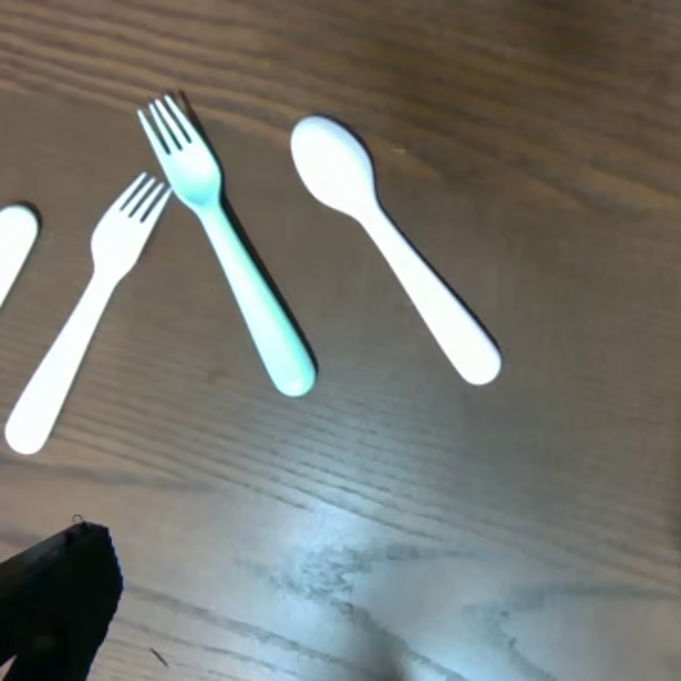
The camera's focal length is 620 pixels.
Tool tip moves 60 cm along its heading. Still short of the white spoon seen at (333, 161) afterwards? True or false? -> False.
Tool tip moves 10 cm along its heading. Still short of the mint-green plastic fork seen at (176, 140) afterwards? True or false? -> True.
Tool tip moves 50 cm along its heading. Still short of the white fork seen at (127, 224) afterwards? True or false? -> False.
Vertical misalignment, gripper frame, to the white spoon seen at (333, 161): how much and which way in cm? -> 1.8 up
